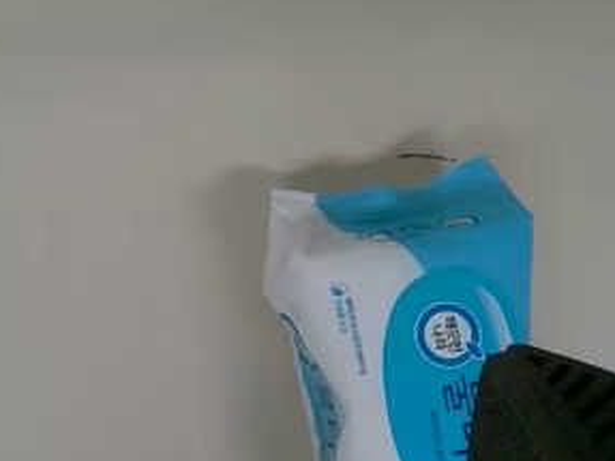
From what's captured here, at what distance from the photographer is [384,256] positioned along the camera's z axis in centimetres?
26.0

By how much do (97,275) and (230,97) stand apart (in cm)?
7.7

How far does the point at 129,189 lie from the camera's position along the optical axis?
283mm

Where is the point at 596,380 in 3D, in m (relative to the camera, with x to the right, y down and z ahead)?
(0.036, 0.019, 0.106)

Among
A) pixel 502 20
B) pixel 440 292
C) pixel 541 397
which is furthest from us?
pixel 502 20

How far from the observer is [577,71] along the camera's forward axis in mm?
337

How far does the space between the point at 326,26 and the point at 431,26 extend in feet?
0.13

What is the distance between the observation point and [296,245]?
260 millimetres

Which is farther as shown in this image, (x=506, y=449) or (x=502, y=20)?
(x=502, y=20)

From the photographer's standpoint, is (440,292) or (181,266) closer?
(440,292)

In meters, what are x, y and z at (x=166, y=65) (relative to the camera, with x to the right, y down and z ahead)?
(-0.049, -0.057, 0.290)

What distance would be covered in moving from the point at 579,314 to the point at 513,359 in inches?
9.05

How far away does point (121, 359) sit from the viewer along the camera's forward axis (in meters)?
0.28

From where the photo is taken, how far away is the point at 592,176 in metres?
0.34

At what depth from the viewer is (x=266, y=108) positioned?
299mm

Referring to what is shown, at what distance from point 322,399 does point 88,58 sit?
0.14 metres

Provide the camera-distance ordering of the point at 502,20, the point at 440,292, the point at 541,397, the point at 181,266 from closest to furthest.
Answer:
the point at 541,397 → the point at 440,292 → the point at 181,266 → the point at 502,20

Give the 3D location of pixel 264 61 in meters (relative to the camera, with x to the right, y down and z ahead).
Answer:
(-0.016, -0.059, 0.300)

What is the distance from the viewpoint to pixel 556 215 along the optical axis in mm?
329

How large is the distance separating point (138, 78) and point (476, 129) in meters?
0.13

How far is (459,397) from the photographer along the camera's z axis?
254 millimetres

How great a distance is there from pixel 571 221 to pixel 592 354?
0.05 m

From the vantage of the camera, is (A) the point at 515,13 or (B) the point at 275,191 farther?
(A) the point at 515,13
